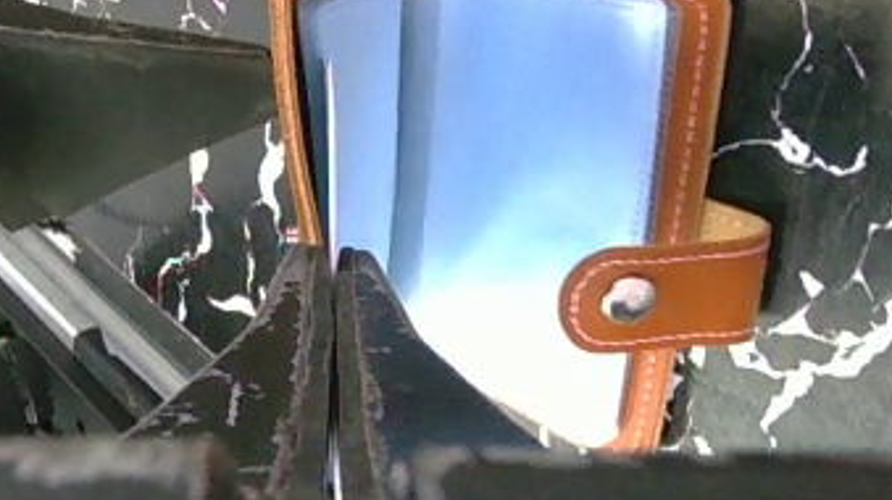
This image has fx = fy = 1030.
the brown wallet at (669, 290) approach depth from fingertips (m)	0.016
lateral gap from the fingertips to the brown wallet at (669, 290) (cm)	5.8 right
